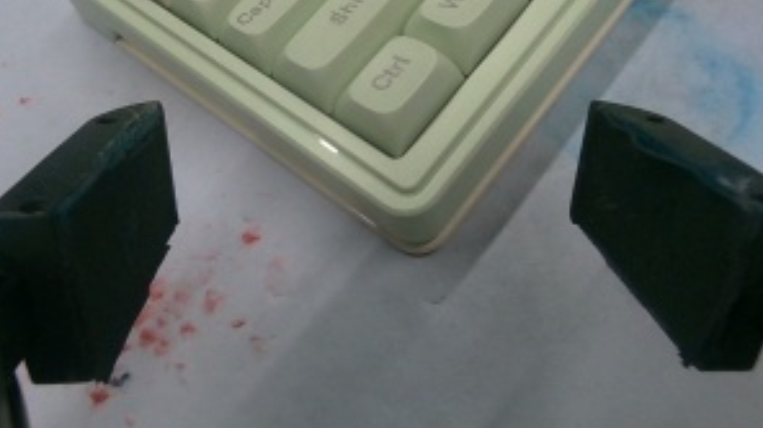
Would you mind estimating how wide the Ctrl key at x=408, y=81 is?
[1] 19cm [2] 2cm [3] 4cm [4] 9cm
[2]

How far does the keyboard lie from the point of view of this shot?
[1] 12cm [2] 6cm
[1]

What's the length of the vector from the keyboard at x=375, y=3 to the Ctrl key at x=408, y=81?
[1] 1cm [2] 2cm
[2]

